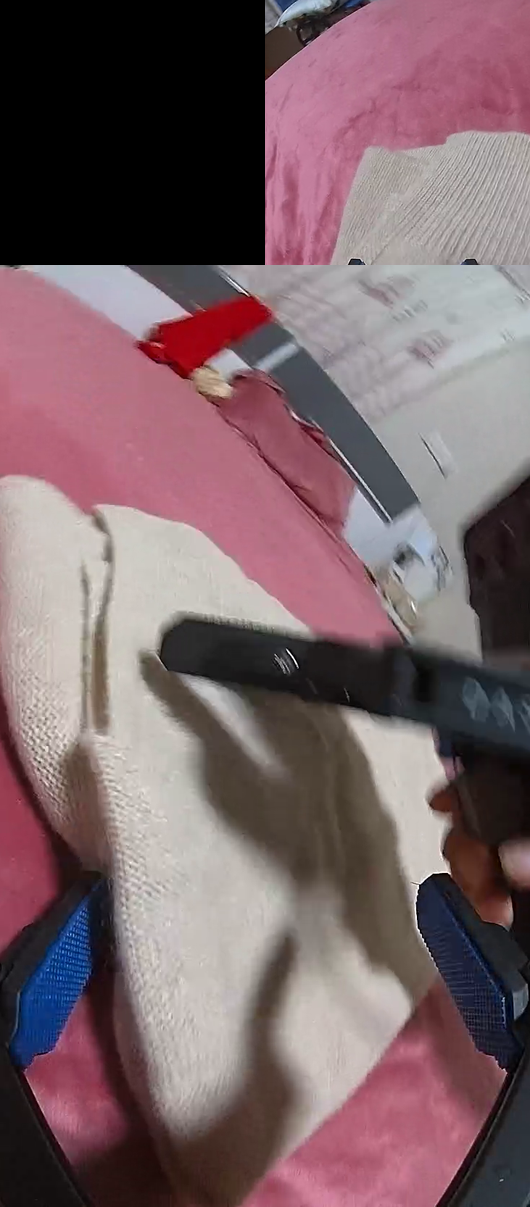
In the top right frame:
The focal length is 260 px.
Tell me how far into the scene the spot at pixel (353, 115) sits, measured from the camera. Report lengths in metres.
0.298m, roughly.
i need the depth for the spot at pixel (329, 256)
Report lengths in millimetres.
Looks like 177mm.
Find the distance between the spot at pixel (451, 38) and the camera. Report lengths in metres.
I'd say 0.354m.
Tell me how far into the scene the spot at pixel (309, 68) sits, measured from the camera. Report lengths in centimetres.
Looks like 50.7cm.
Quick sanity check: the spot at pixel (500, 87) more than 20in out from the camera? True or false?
False.
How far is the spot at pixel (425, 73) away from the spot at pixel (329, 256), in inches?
I'd say 8.9in.
